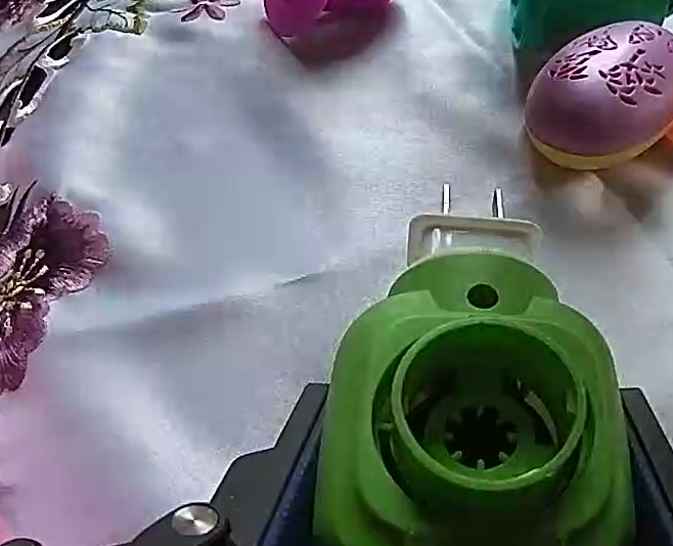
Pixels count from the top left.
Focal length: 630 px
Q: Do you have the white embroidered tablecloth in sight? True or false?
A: true
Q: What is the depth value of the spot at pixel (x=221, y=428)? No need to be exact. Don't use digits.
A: one hundred twenty-eight millimetres
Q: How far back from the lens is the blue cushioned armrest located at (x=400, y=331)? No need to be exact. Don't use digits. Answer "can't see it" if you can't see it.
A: can't see it
